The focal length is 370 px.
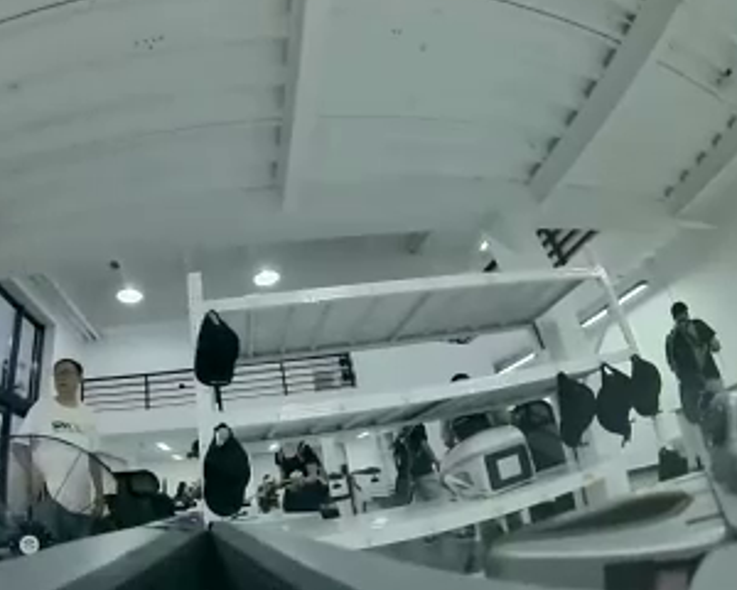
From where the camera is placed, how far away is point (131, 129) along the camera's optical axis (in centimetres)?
152.9

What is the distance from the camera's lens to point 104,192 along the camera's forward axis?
5.746ft

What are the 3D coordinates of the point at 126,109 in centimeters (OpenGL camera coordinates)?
(-104.7, 94.4, -143.5)

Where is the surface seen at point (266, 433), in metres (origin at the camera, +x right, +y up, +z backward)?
(-0.393, -0.577, -1.438)

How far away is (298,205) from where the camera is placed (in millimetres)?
2252

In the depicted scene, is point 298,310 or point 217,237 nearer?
point 298,310

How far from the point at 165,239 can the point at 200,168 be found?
0.46 m

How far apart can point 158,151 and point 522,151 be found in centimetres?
233.3

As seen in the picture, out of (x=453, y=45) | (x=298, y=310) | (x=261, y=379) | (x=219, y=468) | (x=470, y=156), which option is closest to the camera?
(x=219, y=468)

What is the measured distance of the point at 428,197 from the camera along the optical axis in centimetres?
264.6

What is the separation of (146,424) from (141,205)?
17.714 ft

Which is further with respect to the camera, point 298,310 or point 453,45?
point 453,45

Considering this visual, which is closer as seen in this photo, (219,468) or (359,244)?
(219,468)

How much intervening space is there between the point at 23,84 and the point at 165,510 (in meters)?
2.35

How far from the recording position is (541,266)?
2521 mm

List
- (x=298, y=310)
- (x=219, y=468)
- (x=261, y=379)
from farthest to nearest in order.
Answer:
1. (x=261, y=379)
2. (x=298, y=310)
3. (x=219, y=468)

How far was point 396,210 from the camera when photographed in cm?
252.6

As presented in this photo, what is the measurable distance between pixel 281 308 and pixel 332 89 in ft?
3.91

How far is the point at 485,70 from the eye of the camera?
2009mm

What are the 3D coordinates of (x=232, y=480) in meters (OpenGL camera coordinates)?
(-0.351, -0.527, -0.916)

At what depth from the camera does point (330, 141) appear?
6.909 ft

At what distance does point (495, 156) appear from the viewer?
263.2 cm

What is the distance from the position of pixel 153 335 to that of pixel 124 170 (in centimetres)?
565.6
